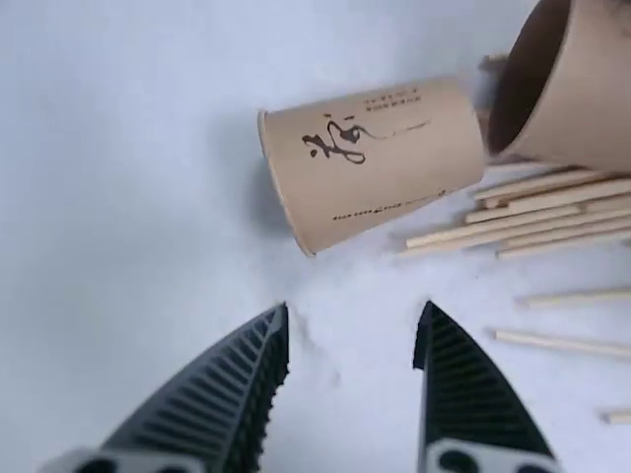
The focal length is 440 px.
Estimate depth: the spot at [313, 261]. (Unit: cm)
25.9 centimeters.
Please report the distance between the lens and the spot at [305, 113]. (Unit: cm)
19.2 centimeters.
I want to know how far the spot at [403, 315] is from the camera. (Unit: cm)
25.2 centimeters.
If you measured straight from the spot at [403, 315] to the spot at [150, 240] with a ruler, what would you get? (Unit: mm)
161 millimeters.
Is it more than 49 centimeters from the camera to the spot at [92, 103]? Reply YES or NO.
NO.
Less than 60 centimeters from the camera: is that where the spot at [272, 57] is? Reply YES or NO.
YES.
